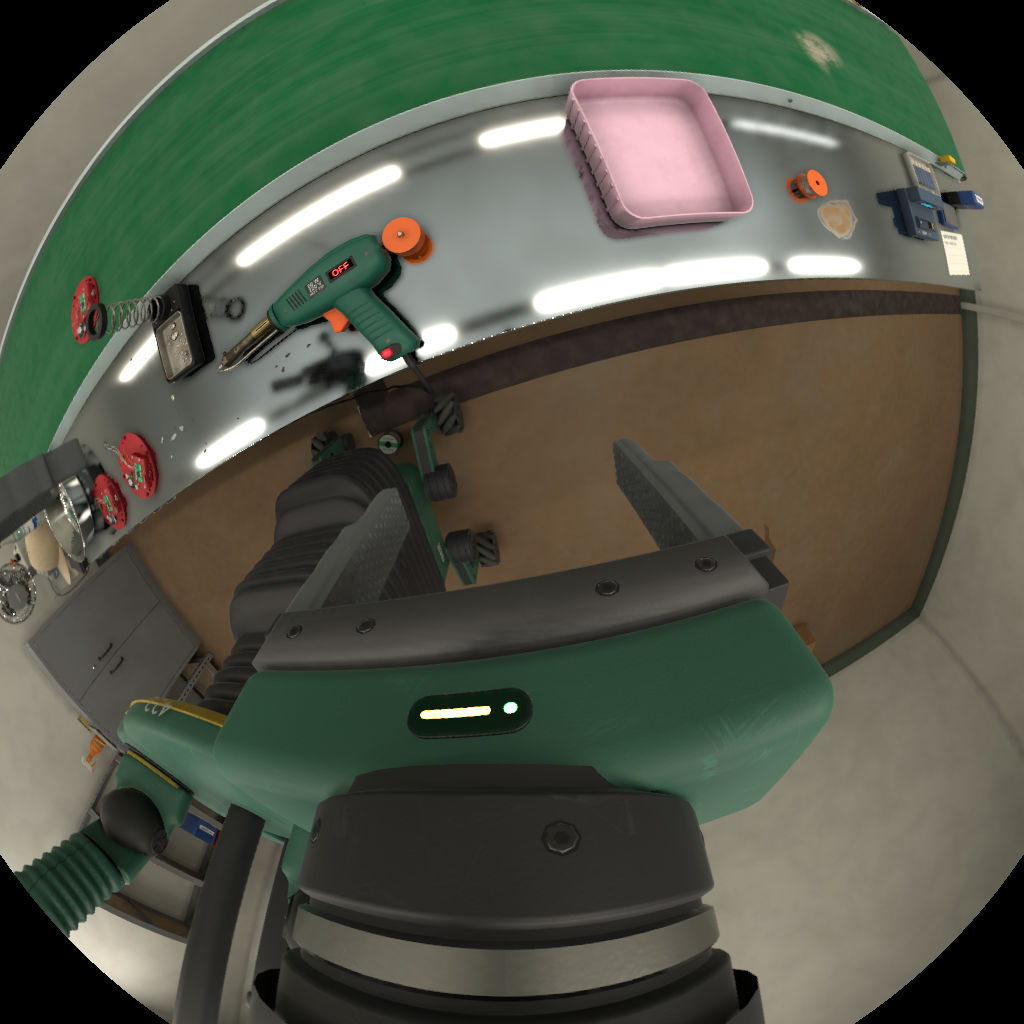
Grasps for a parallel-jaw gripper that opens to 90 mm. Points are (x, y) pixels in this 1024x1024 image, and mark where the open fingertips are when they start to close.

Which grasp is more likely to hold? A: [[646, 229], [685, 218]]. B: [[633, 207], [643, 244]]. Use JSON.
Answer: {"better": "B", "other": "too_narrow"}

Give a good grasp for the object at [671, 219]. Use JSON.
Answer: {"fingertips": [[588, 208], [625, 192]]}

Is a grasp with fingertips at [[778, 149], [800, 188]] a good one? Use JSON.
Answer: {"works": false, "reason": "finger_hits_object"}

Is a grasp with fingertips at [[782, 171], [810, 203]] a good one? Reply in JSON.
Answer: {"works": false, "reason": "slips"}

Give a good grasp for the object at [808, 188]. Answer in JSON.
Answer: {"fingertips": [[797, 166], [818, 205]]}

